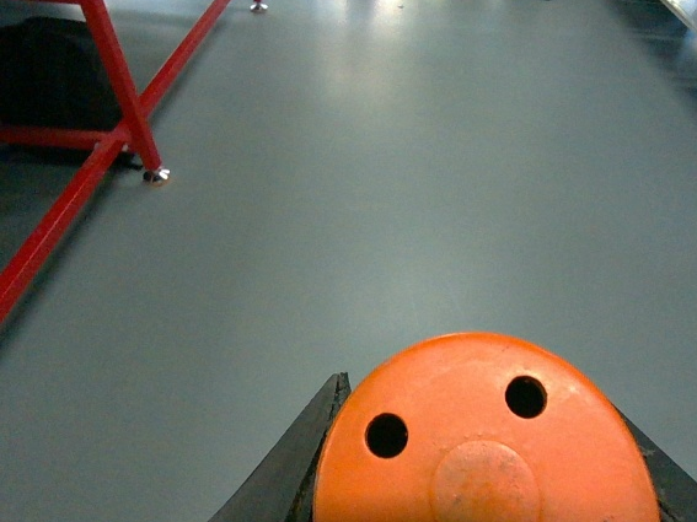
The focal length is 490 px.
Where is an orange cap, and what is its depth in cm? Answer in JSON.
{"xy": [480, 430], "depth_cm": 6.6}
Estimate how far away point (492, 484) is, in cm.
6.2
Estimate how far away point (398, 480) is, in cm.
6.5
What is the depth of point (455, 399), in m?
0.068
